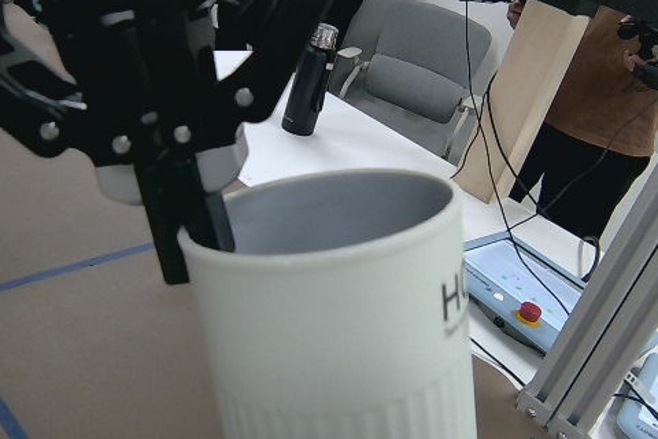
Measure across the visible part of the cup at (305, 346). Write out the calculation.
True size ≈ 8.4 cm
Edges: (207, 354), (468, 335)
Apparent size = √((468 - 207)² + (354 - 335)²) = 262 px
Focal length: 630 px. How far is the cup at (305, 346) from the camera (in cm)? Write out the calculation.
Distance from the camera = focal length × true size / apparent size = 630 × 8.4 / 262 = 20.2 cm
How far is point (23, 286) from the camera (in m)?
0.571
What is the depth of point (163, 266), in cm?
21.3
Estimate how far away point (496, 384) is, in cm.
62.9
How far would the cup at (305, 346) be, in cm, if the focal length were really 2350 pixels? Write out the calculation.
Distance from the camera = focal length × true size / apparent size = 2350 × 8.4 / 262 = 75.3 cm
